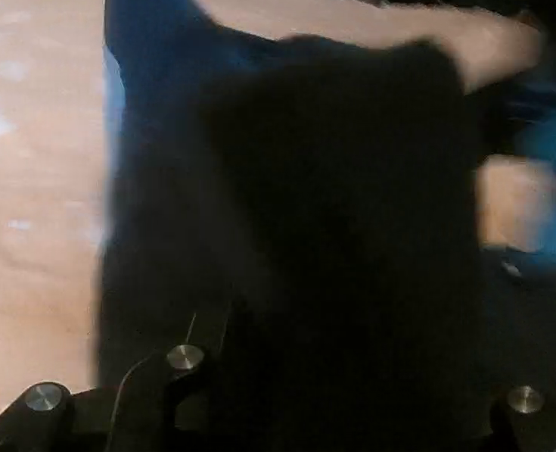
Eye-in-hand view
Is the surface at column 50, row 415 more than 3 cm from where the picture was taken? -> Yes
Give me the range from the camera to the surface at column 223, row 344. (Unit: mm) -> Approximately 95 mm.
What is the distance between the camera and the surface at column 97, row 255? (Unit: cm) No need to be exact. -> Close to 22 cm.
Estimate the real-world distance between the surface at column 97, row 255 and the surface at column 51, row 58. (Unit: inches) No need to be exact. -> About 10 in apart.
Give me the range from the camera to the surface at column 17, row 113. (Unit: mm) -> It's about 295 mm away.
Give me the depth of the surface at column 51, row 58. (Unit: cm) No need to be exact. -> Looks like 38 cm.
